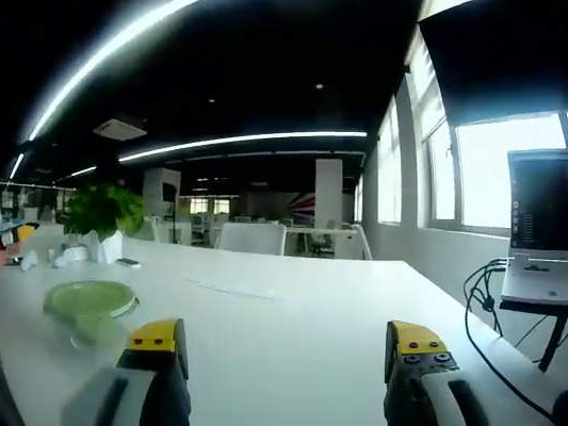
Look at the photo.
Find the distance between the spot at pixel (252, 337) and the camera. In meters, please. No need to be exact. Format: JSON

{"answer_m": 0.34}

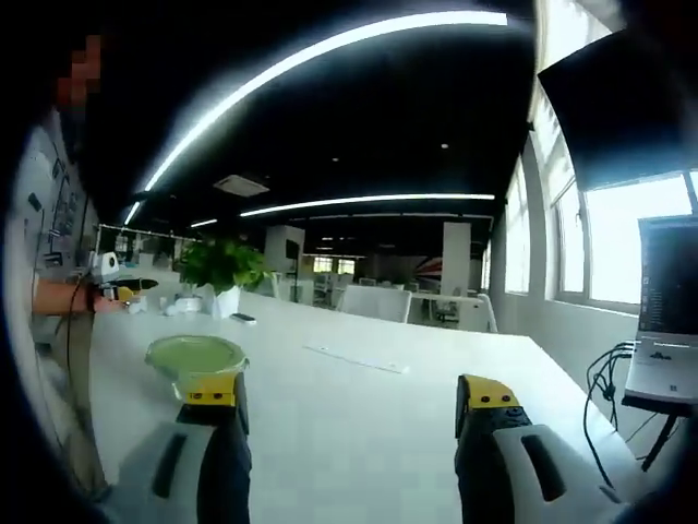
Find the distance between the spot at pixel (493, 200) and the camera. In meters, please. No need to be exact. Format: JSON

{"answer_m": 3.98}

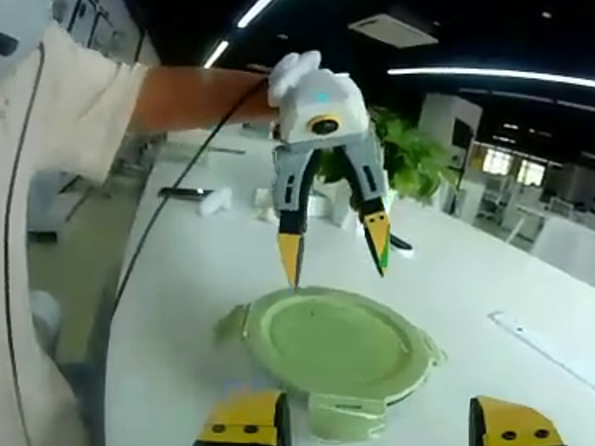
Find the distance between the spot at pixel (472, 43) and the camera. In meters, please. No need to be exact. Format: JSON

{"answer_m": 3.49}

